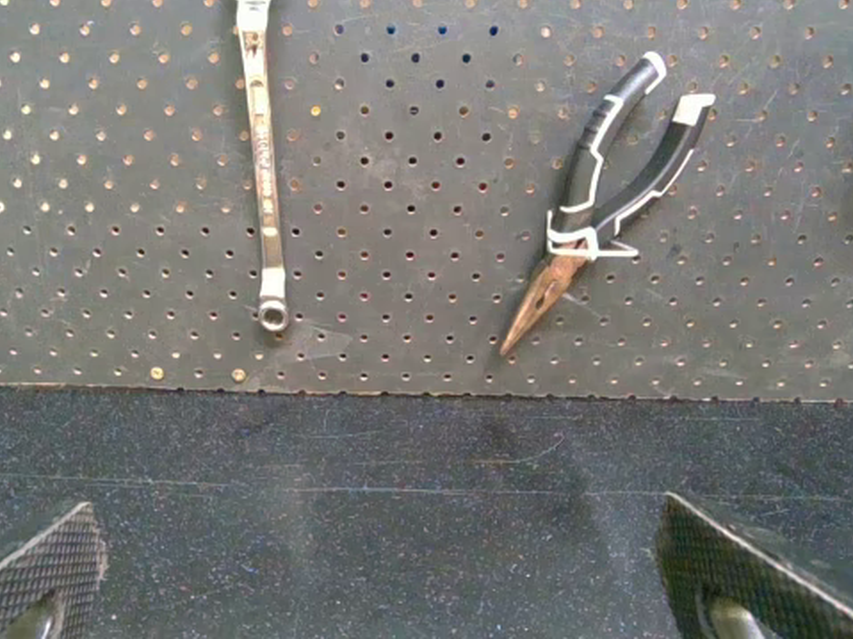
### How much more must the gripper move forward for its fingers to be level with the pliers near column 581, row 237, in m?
0.23 meters

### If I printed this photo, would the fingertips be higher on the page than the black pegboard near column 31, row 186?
No

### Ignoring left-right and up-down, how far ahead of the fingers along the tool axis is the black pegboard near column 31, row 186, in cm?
24 centimeters

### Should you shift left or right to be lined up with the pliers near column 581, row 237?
Right

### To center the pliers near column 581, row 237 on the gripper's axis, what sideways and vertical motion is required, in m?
Right 0.10 meters, down 0.02 meters

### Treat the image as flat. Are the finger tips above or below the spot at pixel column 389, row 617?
Above

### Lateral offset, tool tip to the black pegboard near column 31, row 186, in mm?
Left 207 millimeters

